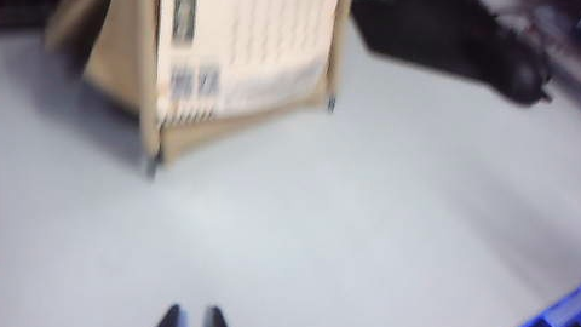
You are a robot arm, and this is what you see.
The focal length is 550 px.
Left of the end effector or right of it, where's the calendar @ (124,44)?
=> Left.
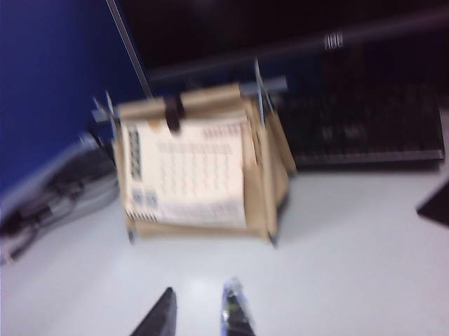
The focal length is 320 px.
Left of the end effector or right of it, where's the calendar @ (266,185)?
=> Right.
